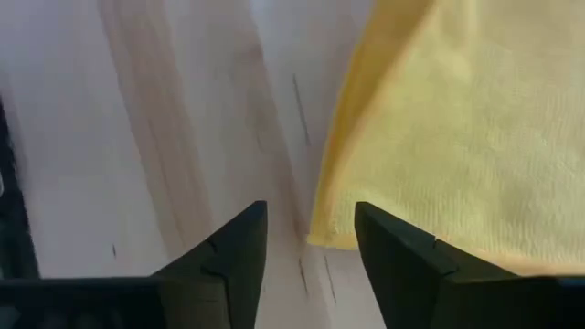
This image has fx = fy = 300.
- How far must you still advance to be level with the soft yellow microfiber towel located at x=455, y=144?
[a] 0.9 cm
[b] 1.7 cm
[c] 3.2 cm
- [c] 3.2 cm
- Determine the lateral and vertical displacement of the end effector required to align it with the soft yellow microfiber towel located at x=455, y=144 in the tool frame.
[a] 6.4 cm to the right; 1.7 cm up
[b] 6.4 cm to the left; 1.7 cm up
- [a] 6.4 cm to the right; 1.7 cm up
